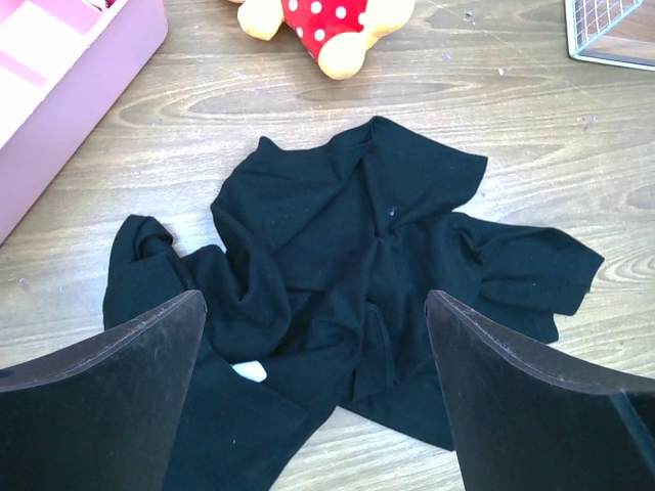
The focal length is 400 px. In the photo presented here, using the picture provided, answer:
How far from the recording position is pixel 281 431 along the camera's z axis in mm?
279

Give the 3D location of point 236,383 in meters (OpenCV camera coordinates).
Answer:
(-0.062, 0.088, 0.264)

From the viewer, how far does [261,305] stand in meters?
0.291

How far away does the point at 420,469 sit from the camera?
342 millimetres

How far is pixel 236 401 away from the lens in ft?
0.882

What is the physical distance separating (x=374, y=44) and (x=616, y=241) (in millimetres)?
313

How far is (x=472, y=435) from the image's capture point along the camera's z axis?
0.104m

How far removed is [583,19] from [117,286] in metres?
0.506

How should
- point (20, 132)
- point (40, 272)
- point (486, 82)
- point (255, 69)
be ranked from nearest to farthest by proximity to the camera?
1. point (20, 132)
2. point (40, 272)
3. point (255, 69)
4. point (486, 82)

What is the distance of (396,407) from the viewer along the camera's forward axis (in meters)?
0.331

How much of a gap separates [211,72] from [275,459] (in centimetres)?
32.5

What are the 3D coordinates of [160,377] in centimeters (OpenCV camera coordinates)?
(-4.8, 3.6, 11.3)

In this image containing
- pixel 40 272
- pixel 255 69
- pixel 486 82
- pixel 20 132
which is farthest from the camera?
pixel 486 82

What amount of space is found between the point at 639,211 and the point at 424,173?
0.240 meters

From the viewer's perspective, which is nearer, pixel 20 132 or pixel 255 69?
pixel 20 132

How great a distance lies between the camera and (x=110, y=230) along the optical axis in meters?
0.325

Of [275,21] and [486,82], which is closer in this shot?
[275,21]

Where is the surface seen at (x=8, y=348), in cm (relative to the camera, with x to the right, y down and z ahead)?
(-24.6, 7.5, 30.3)

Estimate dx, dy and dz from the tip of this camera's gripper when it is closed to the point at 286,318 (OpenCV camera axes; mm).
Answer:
(-27, 32, 152)

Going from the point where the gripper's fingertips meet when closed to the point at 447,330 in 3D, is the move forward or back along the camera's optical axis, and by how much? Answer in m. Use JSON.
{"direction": "back", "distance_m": 0.023}

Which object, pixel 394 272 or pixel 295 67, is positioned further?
pixel 295 67

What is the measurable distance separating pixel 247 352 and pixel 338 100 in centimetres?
23.7

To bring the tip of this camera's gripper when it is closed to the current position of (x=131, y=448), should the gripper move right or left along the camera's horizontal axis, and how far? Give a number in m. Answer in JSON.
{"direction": "left", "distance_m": 0.042}

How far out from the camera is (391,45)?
38.7 centimetres

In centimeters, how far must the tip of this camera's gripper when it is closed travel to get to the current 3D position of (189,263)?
17.8

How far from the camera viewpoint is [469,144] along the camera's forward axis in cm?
38.8
